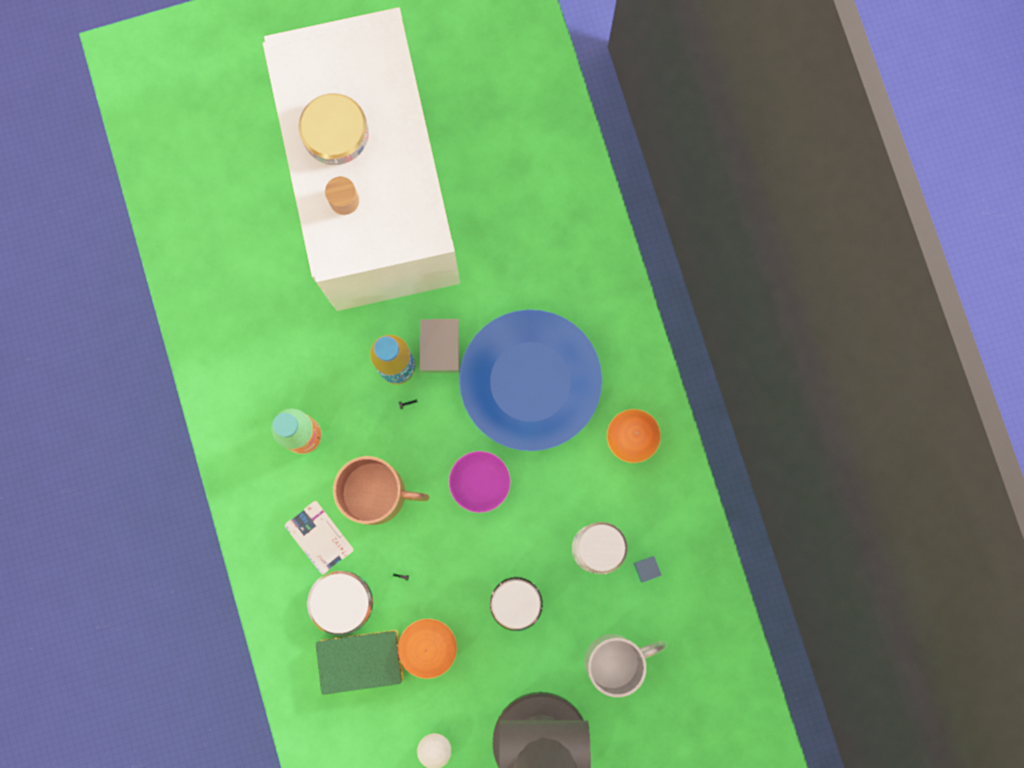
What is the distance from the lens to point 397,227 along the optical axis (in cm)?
168.3

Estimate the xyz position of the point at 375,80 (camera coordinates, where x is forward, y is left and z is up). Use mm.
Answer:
(1707, 174, 386)

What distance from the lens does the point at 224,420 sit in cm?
185.0

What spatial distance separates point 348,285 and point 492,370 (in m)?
0.25

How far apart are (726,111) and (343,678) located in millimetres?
946

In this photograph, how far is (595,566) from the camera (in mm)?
1704

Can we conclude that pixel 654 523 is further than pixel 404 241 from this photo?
Yes

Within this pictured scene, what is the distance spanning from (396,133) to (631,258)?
38.9cm

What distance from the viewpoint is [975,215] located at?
261.1 cm

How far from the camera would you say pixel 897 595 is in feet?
5.84

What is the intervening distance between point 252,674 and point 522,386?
0.97 m

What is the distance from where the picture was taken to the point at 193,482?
100.11 inches

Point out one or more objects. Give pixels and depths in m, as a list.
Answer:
- bottle (392,359): 1.708 m
- cube (647,569): 1.797 m

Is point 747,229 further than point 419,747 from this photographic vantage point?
Yes

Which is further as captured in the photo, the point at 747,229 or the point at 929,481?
the point at 747,229

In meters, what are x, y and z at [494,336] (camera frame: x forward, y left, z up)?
(1.850, 0.024, 0.065)

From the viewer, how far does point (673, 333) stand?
2.58m

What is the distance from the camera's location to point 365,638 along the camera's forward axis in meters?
1.78
